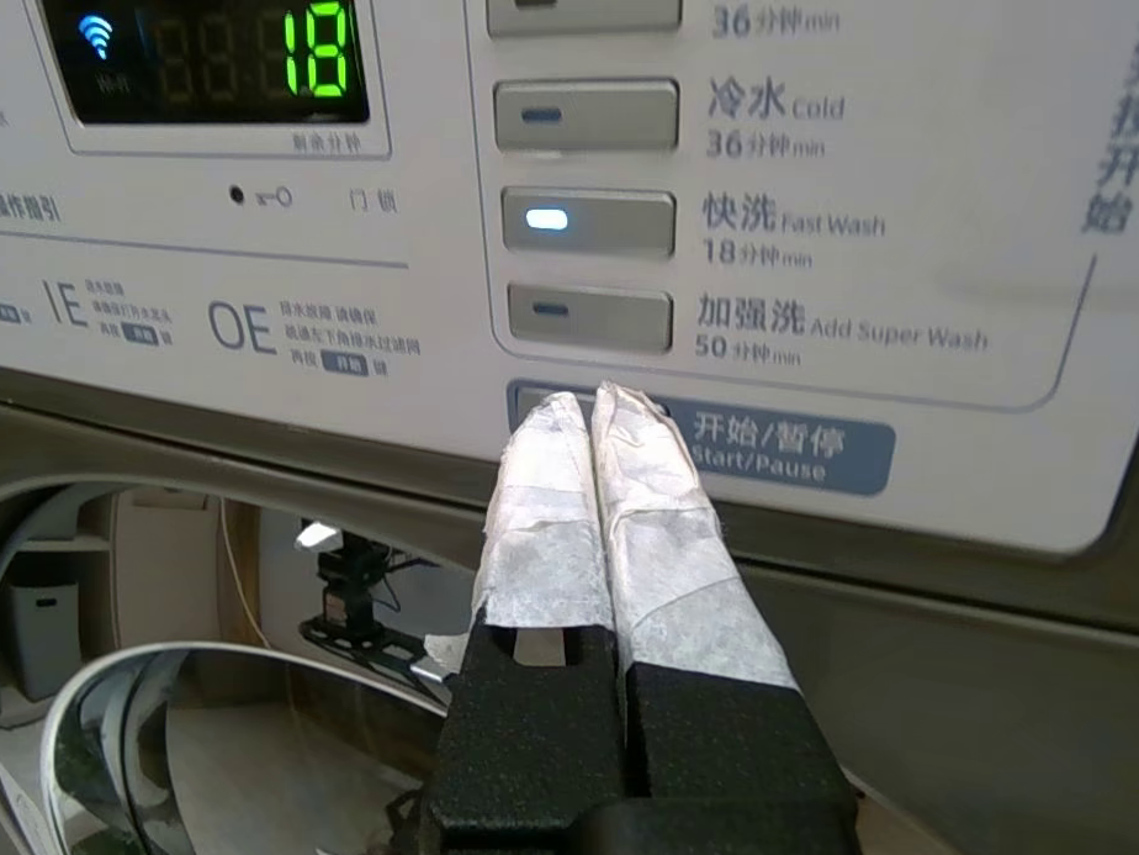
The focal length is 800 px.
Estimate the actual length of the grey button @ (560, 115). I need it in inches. 1.2
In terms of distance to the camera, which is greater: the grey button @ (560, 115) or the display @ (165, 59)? display
